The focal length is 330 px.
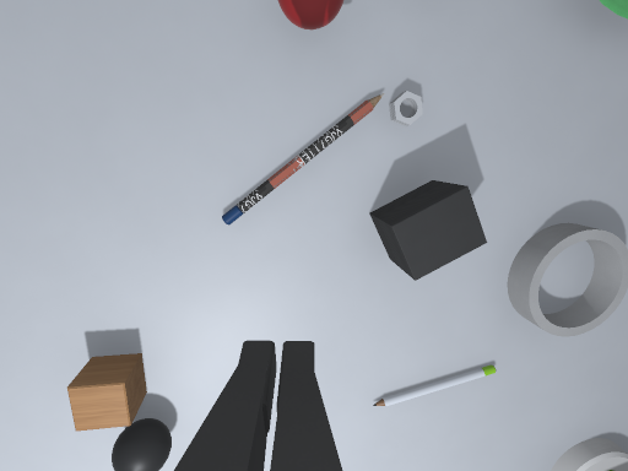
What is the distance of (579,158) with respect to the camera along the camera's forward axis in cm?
26.4

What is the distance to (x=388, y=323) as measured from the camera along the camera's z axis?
0.902 feet

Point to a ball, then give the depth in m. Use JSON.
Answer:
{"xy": [142, 447], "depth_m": 0.232}

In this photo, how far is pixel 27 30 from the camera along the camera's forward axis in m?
0.190

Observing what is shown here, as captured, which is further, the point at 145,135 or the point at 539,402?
the point at 539,402

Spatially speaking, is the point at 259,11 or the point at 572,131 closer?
the point at 259,11

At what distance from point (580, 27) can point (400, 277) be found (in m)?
0.223

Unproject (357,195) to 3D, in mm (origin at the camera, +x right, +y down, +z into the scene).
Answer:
(32, -29, 244)

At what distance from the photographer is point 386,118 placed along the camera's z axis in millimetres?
233

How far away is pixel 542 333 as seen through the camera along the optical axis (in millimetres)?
302

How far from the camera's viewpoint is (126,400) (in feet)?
0.722

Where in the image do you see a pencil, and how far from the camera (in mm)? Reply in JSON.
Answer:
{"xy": [301, 160], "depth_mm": 224}

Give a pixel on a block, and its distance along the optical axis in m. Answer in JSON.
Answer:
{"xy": [429, 227], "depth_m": 0.209}

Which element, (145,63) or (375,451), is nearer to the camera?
(145,63)

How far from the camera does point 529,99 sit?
24.6 cm

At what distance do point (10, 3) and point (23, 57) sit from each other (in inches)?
1.08

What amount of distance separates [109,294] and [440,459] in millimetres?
333

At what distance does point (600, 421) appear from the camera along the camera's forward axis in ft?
1.124

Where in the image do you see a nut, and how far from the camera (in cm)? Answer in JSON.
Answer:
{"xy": [415, 108], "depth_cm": 22.8}

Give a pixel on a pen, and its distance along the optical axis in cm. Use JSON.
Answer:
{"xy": [436, 385], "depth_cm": 29.1}

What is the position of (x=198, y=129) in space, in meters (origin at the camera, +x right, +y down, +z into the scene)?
(-0.076, -0.070, 0.217)

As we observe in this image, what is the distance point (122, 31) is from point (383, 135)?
0.176m
